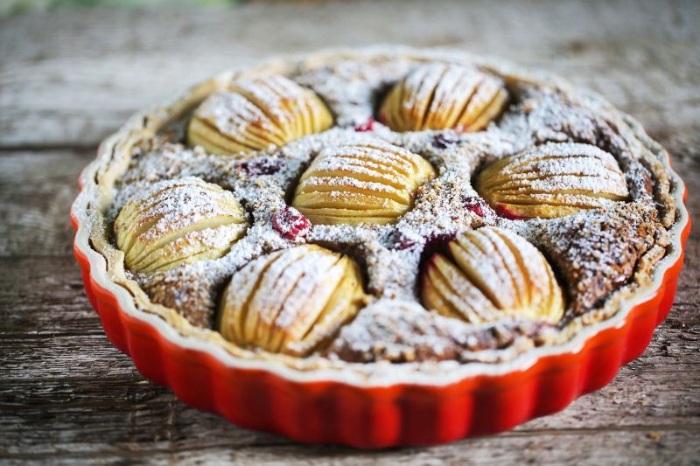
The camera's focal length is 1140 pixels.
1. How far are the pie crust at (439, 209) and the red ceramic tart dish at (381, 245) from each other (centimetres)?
3.3 centimeters
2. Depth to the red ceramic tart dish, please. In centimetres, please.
49.8 centimeters
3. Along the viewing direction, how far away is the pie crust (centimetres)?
50.9 centimeters
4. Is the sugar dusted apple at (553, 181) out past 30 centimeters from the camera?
yes
